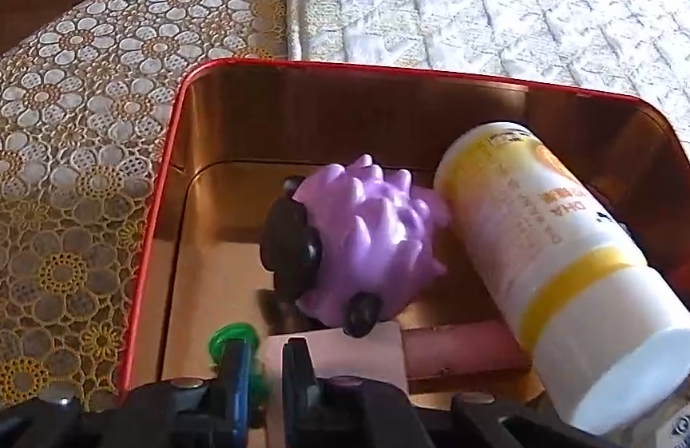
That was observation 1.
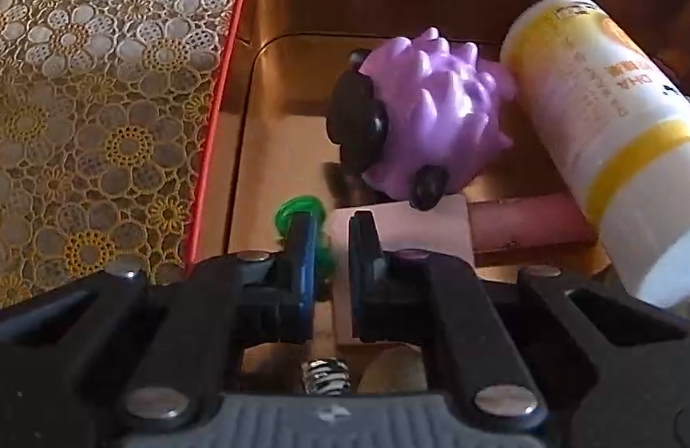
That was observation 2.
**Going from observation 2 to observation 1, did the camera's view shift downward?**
no

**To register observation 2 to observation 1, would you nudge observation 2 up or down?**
down

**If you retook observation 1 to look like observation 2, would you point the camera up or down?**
down

